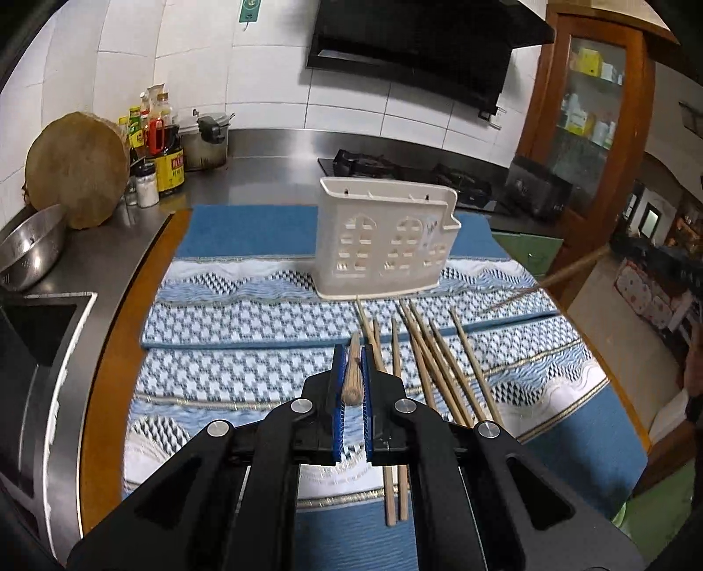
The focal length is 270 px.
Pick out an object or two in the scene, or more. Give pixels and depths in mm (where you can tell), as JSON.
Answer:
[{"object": "blue patterned mat", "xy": [246, 324], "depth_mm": 292}, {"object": "white perforated utensil holder", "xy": [385, 240], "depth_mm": 316}, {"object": "chopstick", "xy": [351, 378]}]

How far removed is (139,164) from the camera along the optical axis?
1.536 ft

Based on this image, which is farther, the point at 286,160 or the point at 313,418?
the point at 286,160

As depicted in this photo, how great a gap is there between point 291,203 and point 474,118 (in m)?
1.073

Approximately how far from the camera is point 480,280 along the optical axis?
447 millimetres

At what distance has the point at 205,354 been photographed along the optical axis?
0.838 ft

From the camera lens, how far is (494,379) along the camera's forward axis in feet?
0.950

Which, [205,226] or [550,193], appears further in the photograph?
[550,193]

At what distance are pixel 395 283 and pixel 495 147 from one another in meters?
1.318

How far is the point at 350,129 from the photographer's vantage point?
3.282 feet

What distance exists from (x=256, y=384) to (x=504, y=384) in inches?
11.30

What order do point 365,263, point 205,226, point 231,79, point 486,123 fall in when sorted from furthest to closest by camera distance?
point 486,123 → point 231,79 → point 205,226 → point 365,263

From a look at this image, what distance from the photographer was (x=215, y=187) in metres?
0.654

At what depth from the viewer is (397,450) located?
61mm

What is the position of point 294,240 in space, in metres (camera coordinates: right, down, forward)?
(-0.103, -0.075, 0.449)

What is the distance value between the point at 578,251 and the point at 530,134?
70.2 centimetres

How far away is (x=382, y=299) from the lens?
1.214 feet

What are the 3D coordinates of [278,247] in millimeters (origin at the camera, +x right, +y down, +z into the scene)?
(-123, -59, 426)
